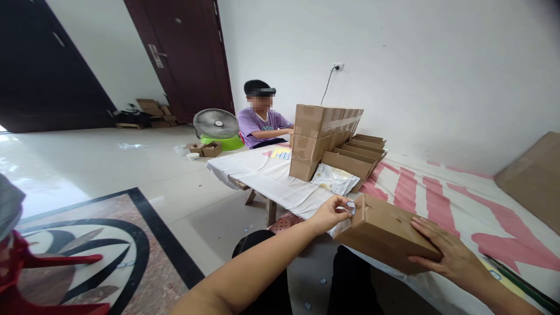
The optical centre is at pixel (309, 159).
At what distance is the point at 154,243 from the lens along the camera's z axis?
0.76 m

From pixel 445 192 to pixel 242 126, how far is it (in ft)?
4.75

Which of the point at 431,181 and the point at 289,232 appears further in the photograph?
the point at 431,181

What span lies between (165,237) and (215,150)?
1.20m

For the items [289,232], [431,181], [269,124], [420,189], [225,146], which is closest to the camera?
[289,232]

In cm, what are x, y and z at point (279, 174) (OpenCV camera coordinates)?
(-15.0, 9.8, 68.8)

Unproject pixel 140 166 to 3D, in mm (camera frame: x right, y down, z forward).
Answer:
(-2143, 111, 1733)

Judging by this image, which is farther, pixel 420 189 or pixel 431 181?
pixel 431 181

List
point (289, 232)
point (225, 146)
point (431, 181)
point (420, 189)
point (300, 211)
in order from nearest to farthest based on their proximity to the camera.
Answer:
1. point (289, 232)
2. point (300, 211)
3. point (420, 189)
4. point (431, 181)
5. point (225, 146)

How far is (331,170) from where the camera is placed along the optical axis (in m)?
0.60

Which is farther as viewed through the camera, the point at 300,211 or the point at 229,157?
the point at 229,157

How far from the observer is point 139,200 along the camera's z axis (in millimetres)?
1051

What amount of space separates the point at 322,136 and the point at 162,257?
3.689 feet

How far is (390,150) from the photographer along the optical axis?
4.192 ft

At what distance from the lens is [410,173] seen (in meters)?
0.89

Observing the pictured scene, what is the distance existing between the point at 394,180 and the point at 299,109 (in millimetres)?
712

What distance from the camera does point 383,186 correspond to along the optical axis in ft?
2.30

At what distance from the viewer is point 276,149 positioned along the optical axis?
38.95 inches

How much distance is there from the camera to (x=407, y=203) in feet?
1.94

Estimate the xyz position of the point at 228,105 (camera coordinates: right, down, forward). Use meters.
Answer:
(-1.275, -1.114, 2.158)

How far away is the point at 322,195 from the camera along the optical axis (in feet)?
1.90

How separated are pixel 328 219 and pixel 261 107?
3.758 ft

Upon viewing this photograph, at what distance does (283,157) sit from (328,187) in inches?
16.65
